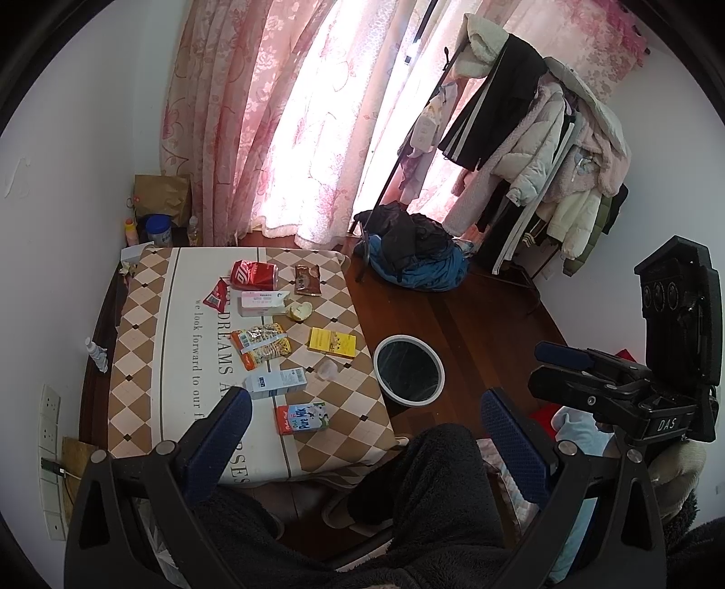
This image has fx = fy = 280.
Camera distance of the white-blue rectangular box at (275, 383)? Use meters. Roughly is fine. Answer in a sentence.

The camera sees the white-blue rectangular box at (275, 383) at a depth of 0.46 meters.

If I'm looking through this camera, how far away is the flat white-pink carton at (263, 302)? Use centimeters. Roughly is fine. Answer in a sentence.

Looking through the camera, the flat white-pink carton at (263, 302) is about 56 centimeters away.

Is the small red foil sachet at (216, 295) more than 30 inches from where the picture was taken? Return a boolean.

false

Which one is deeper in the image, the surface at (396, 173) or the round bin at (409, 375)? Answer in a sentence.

Between the surface at (396, 173) and the round bin at (409, 375), the one that lies farther from the camera is the surface at (396, 173).

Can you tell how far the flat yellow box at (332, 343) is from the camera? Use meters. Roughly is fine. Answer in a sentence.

The camera sees the flat yellow box at (332, 343) at a depth of 0.59 meters.

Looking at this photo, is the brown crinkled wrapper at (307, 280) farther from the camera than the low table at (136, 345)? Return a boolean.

true

